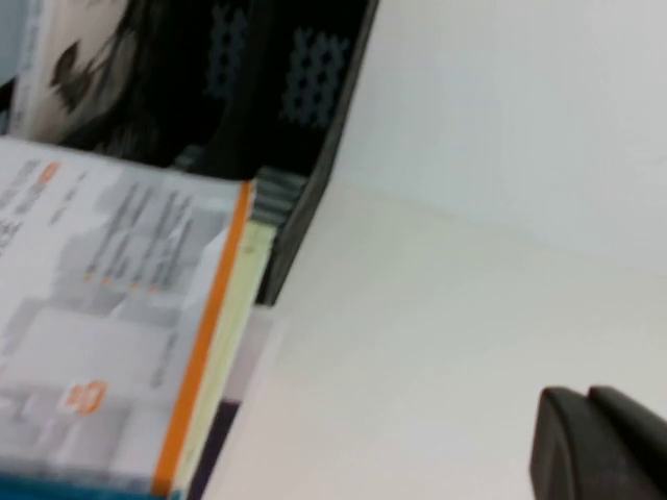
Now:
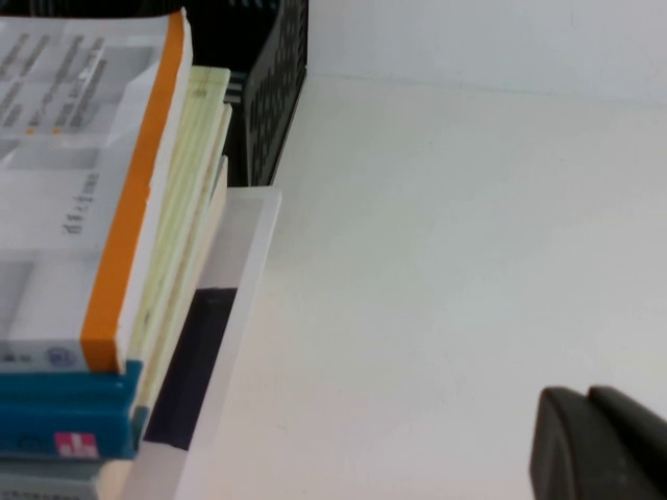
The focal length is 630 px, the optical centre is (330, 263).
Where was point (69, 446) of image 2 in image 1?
out of view
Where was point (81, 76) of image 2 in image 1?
[172, 235]
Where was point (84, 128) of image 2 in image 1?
[171, 288]
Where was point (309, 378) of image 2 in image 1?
[283, 475]
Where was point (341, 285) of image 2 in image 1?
[324, 396]
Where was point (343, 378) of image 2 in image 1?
[310, 480]
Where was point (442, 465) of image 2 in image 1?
out of view
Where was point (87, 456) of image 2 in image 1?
out of view
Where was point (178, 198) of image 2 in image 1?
[224, 352]
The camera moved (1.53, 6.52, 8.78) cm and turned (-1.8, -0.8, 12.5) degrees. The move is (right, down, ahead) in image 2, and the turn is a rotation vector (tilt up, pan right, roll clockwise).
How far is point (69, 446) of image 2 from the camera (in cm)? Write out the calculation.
Match in image 1: out of view, so can't triangulate
Estimated depth ≈ 15.8 cm
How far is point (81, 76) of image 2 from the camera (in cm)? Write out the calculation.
Match in image 1: (172, 235)
Lens distortion: small
With the camera's turn undone = (172, 235) rotated by (1.8, 0.8, -12.5) degrees = (177, 249)
Parallax in y = 249 − 76 = 173 px
Pixels from centre = 249 − 263 = -14 px
Depth = (focal length × move down − pixels from centre × move ahead) / parallax = (630 × 6.52 − (-14) × 8.78) / 173 = (4107.6 − (-122.92)) / 173 = 4230.52 / 173 = 24.5 cm
